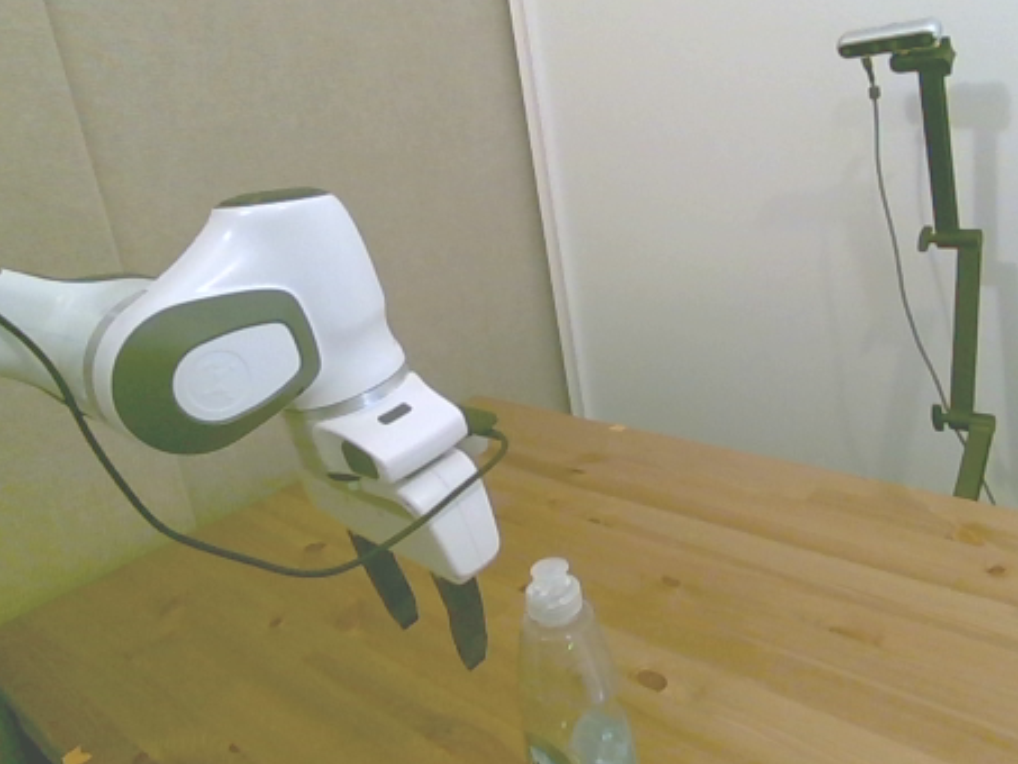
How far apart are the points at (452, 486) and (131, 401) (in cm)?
18.4
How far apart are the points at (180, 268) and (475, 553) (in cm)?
24.3
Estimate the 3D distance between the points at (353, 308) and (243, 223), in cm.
8.1
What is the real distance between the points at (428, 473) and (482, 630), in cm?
15.0
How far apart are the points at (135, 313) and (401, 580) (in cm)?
30.4
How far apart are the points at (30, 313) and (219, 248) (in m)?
0.125
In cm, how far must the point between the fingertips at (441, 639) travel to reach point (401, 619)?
4.2
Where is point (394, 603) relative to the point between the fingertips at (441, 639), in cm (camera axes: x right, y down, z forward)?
-3.9, -2.1, 1.6
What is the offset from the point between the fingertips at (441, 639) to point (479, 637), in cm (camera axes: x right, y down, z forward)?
3.4, -1.7, -3.9
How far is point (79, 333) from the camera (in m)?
0.515
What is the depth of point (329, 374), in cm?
54.1
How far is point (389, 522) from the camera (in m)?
0.587
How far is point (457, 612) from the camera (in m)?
0.596
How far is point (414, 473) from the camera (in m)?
0.539
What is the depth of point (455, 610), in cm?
59.4
